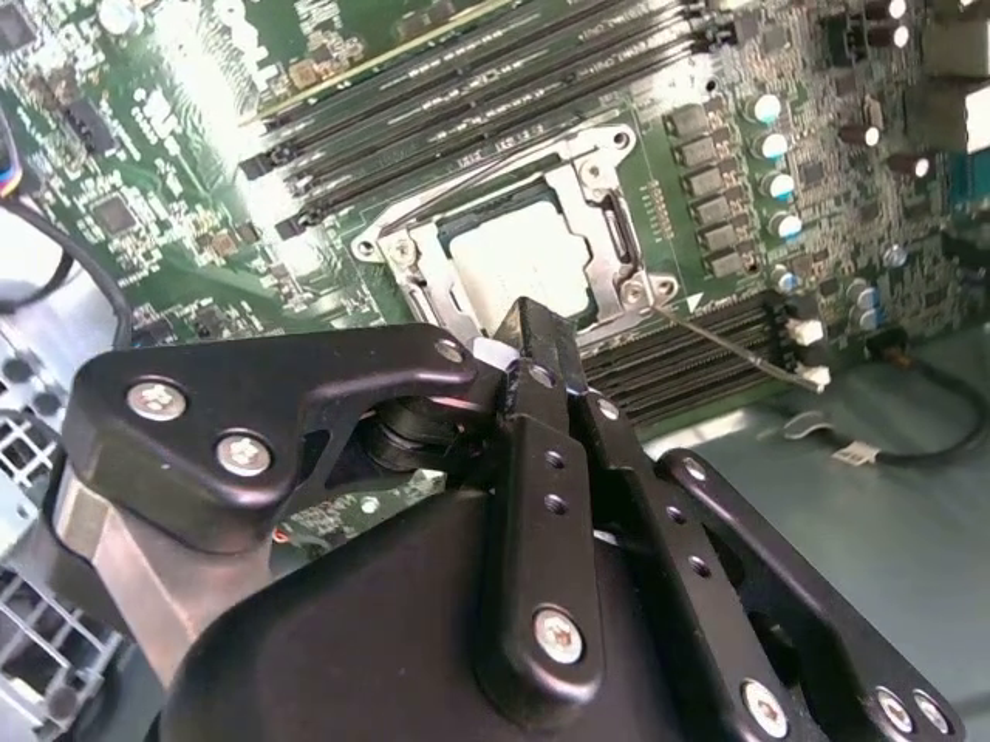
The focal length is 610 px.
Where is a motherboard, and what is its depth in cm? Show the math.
Location: (276, 166)
Edges: (48, 215), (972, 215)
Apparent span = 972 - 48 = 924 px
Real span: about 32.6 cm
Distance = focal length * real span / apparent span = 610 * 32.6 / 924 = 21.5 cm
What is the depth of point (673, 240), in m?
0.220
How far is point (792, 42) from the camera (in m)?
0.192
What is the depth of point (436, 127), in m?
0.199
